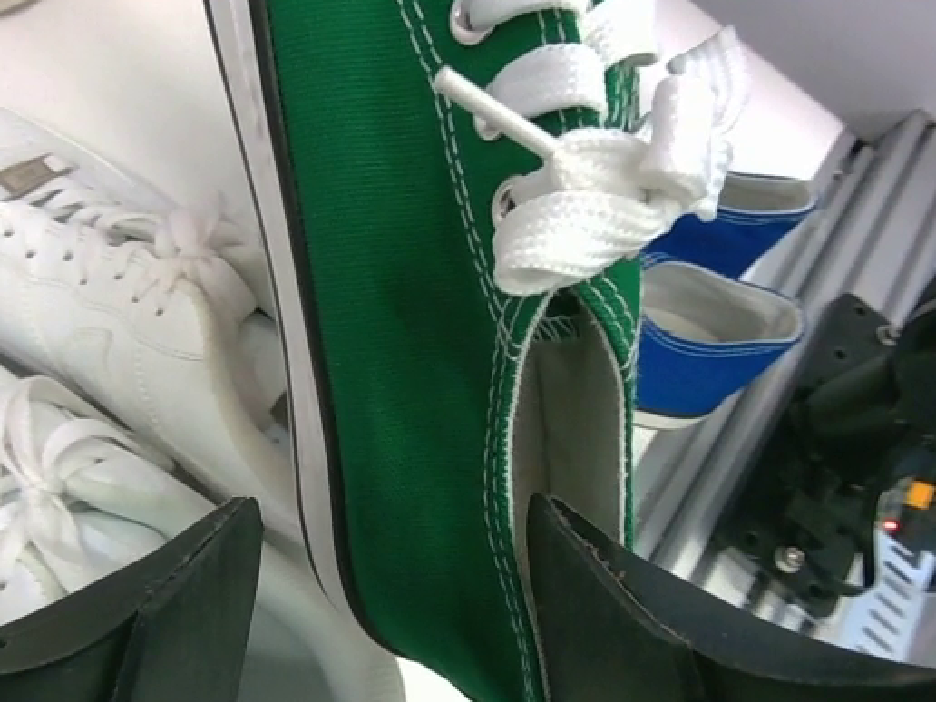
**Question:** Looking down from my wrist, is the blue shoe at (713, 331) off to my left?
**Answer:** no

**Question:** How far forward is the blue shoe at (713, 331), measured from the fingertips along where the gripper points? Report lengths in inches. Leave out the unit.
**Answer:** 6.8

